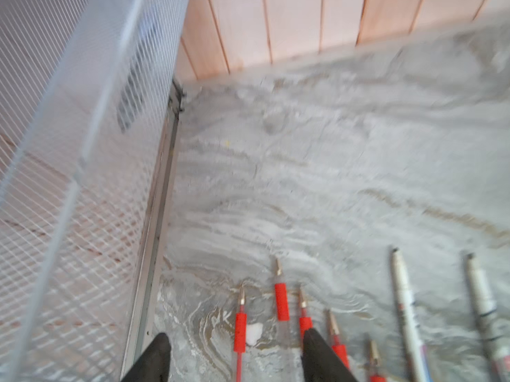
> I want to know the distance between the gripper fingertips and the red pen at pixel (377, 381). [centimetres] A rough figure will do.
Something like 14 centimetres.
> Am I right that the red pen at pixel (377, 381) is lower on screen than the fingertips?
Yes.
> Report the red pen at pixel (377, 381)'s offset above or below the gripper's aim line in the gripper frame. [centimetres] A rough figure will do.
The gripper should go 9 centimetres down.
